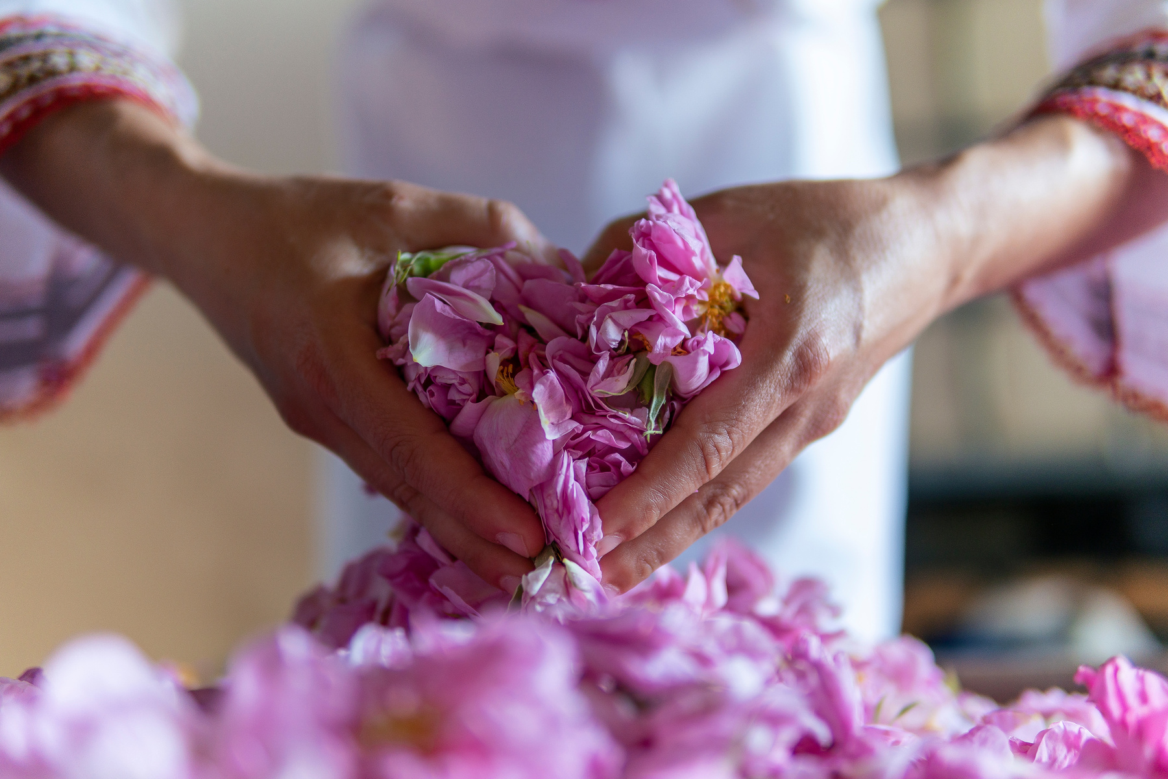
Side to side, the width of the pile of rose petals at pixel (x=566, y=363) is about 0.120m.
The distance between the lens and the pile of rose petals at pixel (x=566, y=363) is 0.415m.
